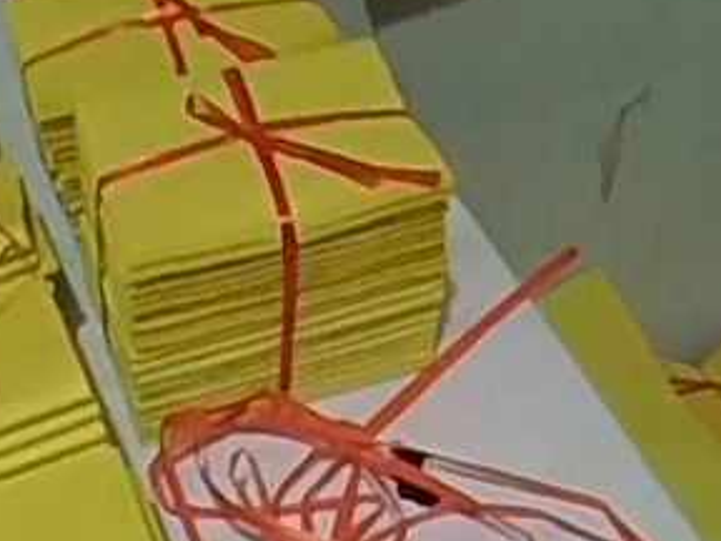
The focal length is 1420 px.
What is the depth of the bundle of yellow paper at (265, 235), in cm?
70.9
